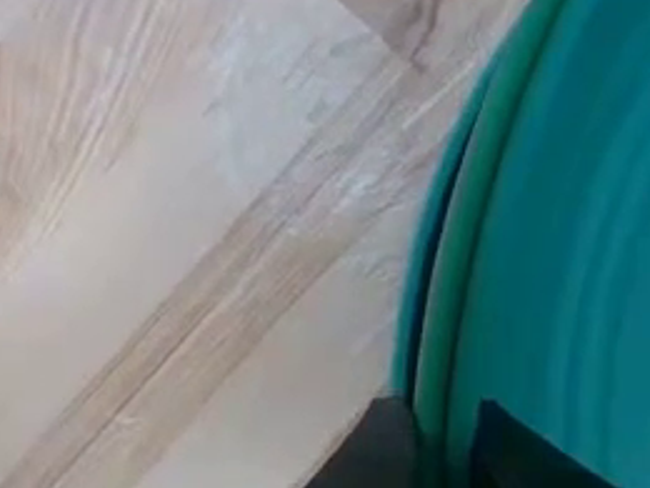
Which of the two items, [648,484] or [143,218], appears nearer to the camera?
[648,484]

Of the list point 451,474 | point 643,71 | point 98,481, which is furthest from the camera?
point 98,481

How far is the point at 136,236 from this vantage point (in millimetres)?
212

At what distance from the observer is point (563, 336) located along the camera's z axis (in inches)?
5.31

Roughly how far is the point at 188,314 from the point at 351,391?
0.047m

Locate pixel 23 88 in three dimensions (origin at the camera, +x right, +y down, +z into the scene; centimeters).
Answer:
(-7.7, -4.0, 21.3)

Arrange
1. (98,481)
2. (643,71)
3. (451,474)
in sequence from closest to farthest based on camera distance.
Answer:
(451,474) → (643,71) → (98,481)

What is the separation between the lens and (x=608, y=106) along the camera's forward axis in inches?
5.30

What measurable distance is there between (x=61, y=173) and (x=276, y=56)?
63 millimetres

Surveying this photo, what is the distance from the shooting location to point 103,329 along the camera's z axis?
211 mm

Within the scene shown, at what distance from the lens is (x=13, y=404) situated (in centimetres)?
21.0

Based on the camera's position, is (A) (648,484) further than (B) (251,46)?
No

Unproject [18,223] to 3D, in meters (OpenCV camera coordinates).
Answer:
(-0.079, -0.005, 0.212)

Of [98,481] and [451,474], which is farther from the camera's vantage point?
[98,481]

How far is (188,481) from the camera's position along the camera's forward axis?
20.9 cm

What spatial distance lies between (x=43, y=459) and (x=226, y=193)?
0.084 meters

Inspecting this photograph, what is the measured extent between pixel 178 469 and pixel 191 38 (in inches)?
4.39

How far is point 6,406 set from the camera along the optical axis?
0.210 meters

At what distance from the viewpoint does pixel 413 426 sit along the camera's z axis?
9.0 centimetres

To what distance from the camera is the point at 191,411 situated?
210mm

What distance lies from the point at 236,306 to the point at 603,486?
0.478ft

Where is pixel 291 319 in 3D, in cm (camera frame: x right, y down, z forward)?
(-0.9, 2.0, 21.1)

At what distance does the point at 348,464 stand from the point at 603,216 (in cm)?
7.9
